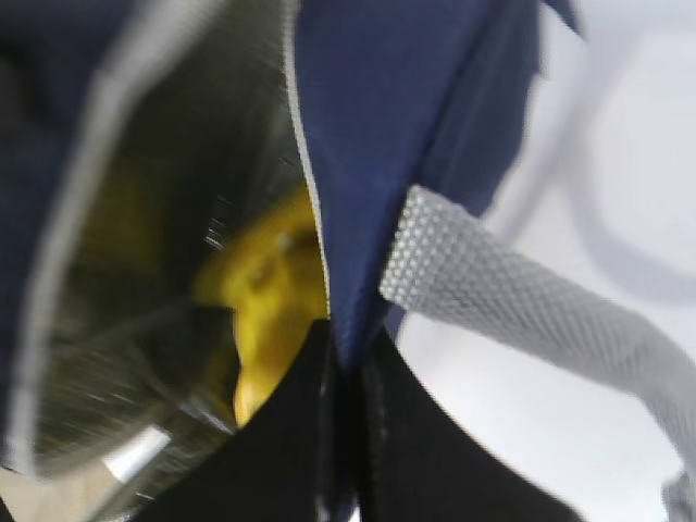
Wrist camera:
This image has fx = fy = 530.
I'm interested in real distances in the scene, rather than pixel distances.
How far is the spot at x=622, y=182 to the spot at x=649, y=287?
5.7 cm
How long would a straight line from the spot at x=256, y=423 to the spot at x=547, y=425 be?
26.4 cm
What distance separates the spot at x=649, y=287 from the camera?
27.8 cm
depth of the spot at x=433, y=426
7.6 cm
